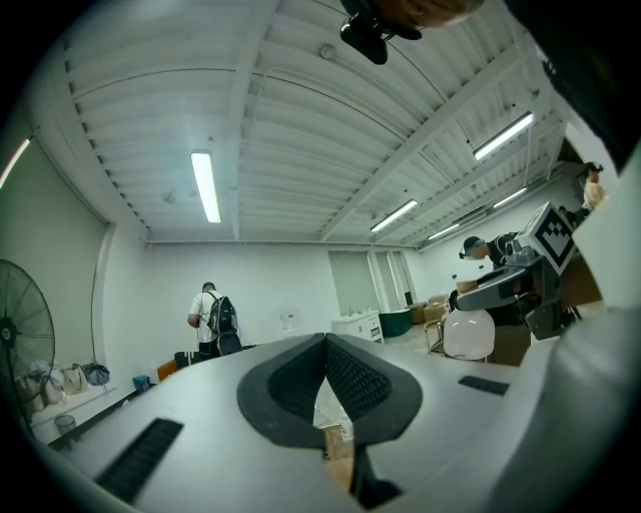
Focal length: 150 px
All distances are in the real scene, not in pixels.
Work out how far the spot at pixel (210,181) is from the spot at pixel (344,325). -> 3.33 meters.
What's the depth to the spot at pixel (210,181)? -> 1.27 meters.
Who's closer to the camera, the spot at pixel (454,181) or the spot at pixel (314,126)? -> The spot at pixel (314,126).
